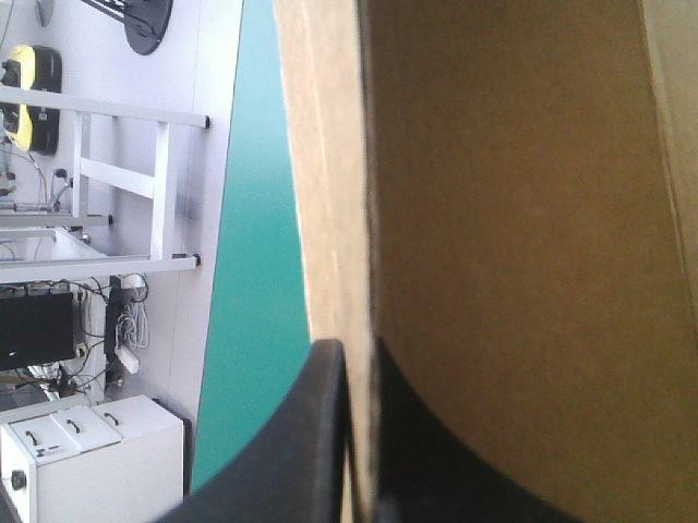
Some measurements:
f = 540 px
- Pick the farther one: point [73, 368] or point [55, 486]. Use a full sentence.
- For point [73, 368] versus point [55, 486], the deeper object is point [73, 368].
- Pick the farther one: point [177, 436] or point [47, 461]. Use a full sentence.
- For point [177, 436] versus point [47, 461], the deeper object is point [177, 436].
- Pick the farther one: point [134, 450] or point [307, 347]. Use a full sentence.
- For point [134, 450] versus point [307, 347], the deeper object is point [134, 450].
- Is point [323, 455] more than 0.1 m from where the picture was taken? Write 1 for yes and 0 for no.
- 0
